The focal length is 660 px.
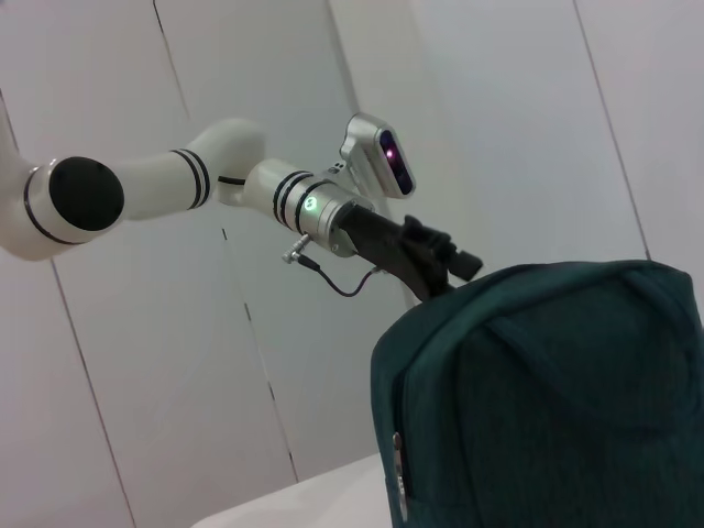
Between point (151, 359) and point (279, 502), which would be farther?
point (151, 359)

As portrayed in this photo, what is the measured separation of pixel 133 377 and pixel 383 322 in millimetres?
584

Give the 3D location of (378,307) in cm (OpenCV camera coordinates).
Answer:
(4.6, 9.8, 156.8)

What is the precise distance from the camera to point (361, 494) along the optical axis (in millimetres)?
701

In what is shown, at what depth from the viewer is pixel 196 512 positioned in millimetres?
1548

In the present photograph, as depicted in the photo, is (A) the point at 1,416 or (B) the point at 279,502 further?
(A) the point at 1,416

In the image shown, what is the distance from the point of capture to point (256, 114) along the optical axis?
5.033ft

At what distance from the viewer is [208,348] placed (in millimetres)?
1538

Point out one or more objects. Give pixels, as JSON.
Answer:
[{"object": "bag", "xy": [550, 396]}]

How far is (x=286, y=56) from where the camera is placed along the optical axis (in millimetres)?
1536

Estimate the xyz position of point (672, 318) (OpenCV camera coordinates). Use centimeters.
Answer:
(20.1, 3.4, 43.1)

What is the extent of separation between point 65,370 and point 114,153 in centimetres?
49.9

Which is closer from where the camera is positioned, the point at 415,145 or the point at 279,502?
the point at 279,502

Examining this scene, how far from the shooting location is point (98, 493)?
152.3 cm

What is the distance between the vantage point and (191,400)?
1539 mm

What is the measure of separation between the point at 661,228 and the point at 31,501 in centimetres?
143.6

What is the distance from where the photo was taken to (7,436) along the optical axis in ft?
4.916

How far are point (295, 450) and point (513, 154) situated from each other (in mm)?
929
